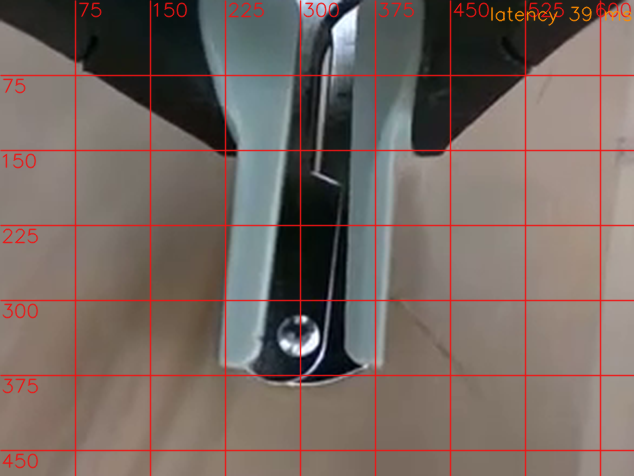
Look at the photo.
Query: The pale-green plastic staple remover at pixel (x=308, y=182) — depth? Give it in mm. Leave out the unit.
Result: 100
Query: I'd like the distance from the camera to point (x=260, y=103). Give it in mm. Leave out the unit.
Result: 91
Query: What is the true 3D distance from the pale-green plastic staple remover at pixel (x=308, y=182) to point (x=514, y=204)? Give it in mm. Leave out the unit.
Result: 38
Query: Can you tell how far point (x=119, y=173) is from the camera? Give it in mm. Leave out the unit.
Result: 115
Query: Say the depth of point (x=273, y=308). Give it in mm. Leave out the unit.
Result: 96
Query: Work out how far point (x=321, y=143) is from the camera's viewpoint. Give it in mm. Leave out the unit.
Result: 102
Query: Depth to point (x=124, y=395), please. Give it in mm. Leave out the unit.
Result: 96
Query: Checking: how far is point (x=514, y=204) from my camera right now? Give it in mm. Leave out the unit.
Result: 116
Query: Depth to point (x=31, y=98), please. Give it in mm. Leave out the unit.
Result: 122
